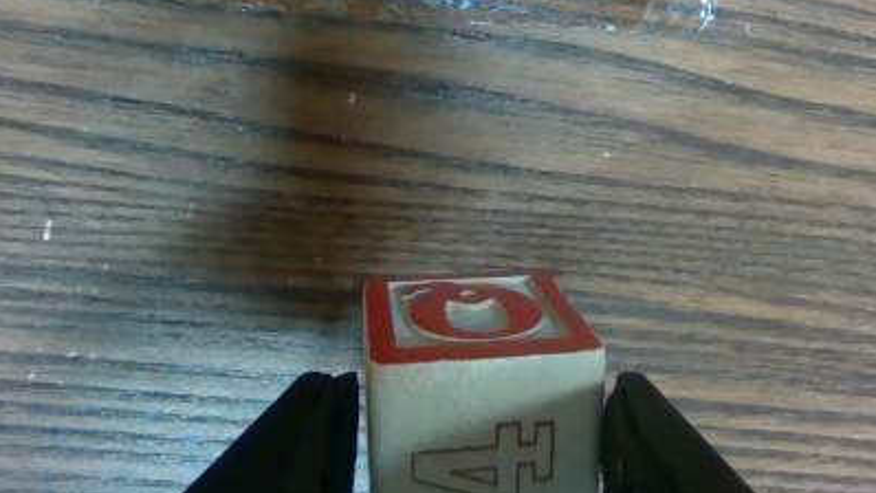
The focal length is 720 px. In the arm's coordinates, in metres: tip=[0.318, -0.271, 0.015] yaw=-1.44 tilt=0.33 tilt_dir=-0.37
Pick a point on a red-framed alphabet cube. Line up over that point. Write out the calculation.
Red-framed alphabet cube: at (480, 342)
Going straight down, the gripper lands at: (448, 415)
Gap right in the picture ≈ 0.003 m
Gap up in the picture ≈ 0.015 m
Picture right, in the arm's axes = (cos(yaw), sin(yaw)) = (cos(-1.44), sin(-1.44)) = (0.130, -0.991)
Picture up, in the arm's axes = (-sin(yaw), cos(yaw)) = (0.991, 0.130)
Move = gap right × picture right + gap up × picture up = 0.003 × (0.130, -0.991) + 0.015 × (0.991, 0.130) = (0.015, -0.001) m
Target = tip + move = (0.318, -0.271) + (0.015, -0.001) = (0.333, -0.272) m
Distance to move = √(0.015² + (-0.001)²) = 0.015 m
Already lined up (within 0.02 m)? 0.015 < 0.02, so yes
